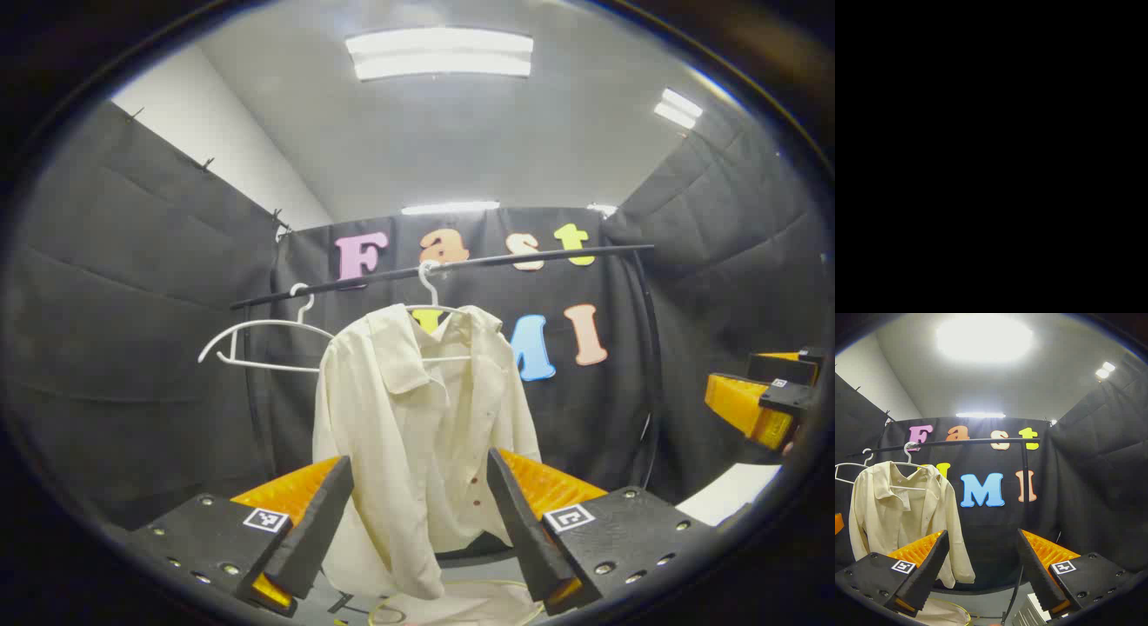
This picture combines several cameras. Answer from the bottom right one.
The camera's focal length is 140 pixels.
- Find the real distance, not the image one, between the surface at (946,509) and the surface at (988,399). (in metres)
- roughly 2.208 metres
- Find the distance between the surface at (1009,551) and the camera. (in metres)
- Maybe 0.954 metres.
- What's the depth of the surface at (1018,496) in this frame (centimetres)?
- About 106.8 centimetres.
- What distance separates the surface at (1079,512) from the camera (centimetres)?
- 78.4 centimetres from the camera.
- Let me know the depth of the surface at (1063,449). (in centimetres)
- 104.4 centimetres, roughly.
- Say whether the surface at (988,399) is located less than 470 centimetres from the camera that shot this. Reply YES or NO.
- YES
